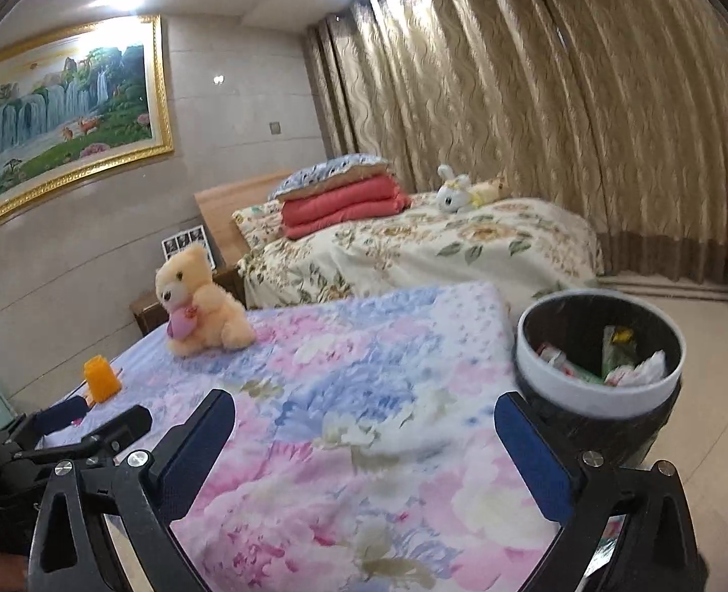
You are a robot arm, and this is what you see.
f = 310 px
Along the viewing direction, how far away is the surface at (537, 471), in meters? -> 0.071 meters
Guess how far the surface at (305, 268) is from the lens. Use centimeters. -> 123.1 centimeters
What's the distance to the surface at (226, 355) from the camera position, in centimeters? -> 49.0 centimeters
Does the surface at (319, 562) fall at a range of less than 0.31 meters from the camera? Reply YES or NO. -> YES
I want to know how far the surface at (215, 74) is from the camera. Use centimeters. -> 149.5 centimeters
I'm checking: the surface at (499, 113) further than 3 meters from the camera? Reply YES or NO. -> NO
